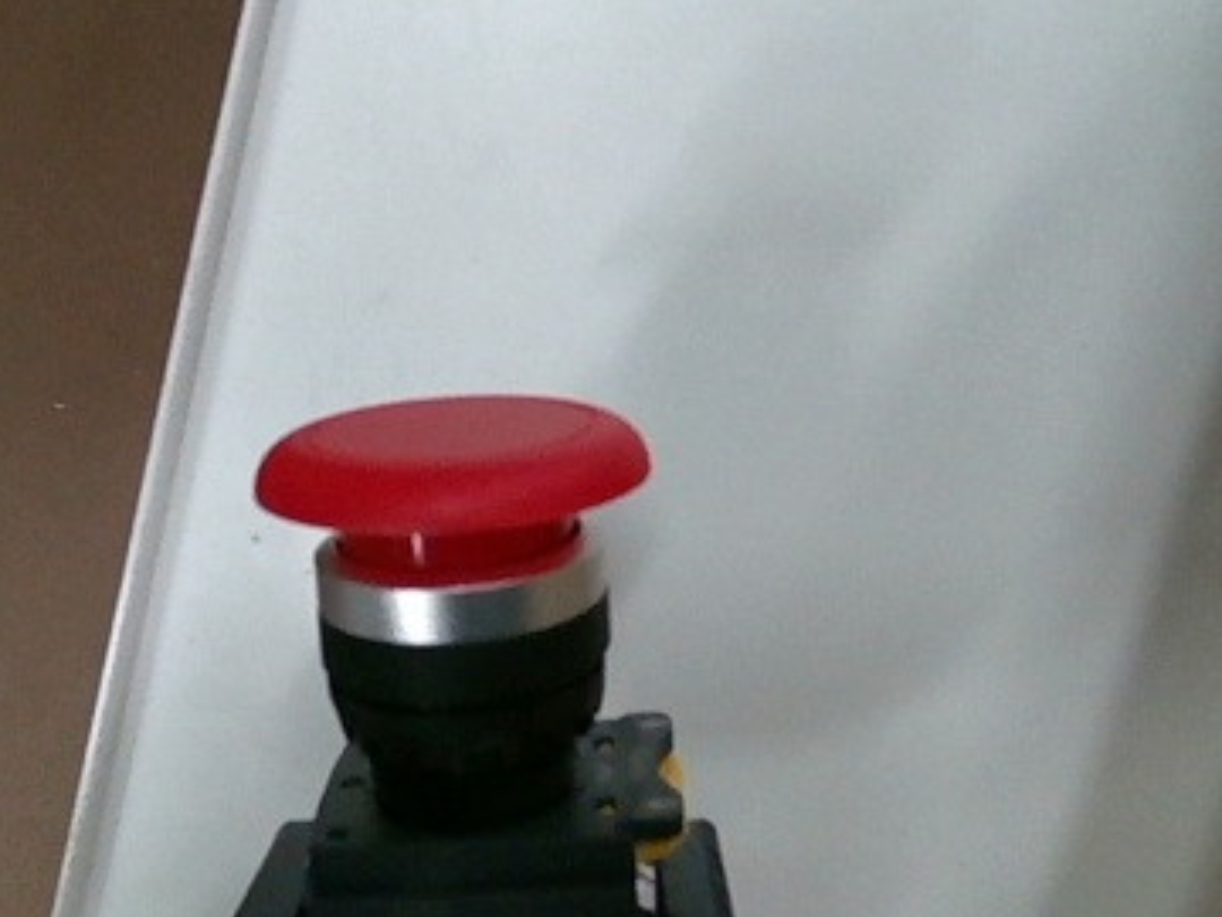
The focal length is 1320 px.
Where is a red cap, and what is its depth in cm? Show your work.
Location: (442, 490)
Edges: (256, 489), (633, 489)
Size in pixels = 633 - 256 = 377 px
Real size ≈ 3.6 cm
Depth = focal length * real size / size in pixels = 1320 * 3.6 / 377 = 12.6 cm
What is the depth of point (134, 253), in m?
0.348
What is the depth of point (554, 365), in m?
0.199
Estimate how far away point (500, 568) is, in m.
0.125
